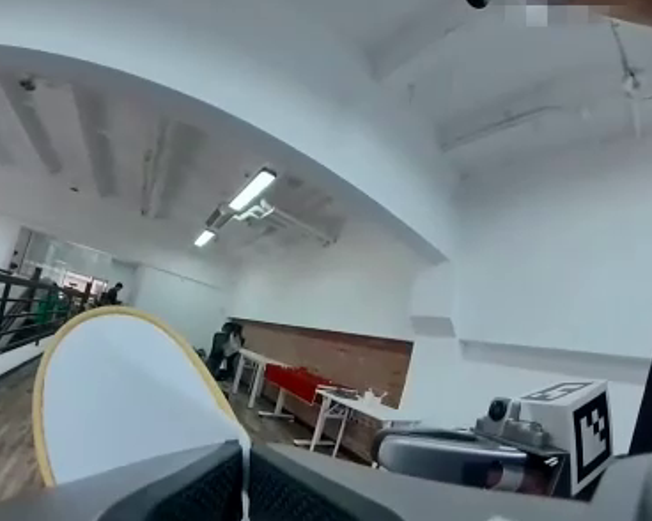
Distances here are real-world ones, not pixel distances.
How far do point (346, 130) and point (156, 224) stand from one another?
4.839 meters

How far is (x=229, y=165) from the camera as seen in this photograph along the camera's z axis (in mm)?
3665

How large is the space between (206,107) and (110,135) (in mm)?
3368

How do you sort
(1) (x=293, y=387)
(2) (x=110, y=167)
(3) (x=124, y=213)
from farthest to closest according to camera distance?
(3) (x=124, y=213) → (2) (x=110, y=167) → (1) (x=293, y=387)

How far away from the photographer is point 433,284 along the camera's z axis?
7.995 feet

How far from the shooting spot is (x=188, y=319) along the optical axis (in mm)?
4782

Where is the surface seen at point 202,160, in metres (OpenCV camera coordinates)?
(-1.695, -1.533, 3.599)

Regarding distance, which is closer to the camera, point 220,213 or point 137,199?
point 220,213

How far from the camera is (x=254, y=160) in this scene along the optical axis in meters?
3.508

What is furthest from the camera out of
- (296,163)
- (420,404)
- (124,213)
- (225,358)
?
(124,213)

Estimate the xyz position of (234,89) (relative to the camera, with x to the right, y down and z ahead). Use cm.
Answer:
(-43.4, -95.7, 133.2)

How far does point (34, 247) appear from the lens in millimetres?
3414

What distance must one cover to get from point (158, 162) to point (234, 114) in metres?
3.210

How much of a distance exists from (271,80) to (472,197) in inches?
81.88

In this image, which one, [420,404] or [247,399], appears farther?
[247,399]

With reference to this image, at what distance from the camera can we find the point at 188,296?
4.875 m

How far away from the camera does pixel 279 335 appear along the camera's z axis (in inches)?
175.58

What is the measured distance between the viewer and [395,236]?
225.4 centimetres

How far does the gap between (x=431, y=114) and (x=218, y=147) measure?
250.0cm

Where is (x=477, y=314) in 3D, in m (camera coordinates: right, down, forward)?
(1.278, 0.399, 2.201)

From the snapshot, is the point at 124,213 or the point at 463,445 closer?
the point at 463,445

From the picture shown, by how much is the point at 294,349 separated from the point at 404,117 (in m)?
3.306

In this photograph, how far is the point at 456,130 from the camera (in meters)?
2.468
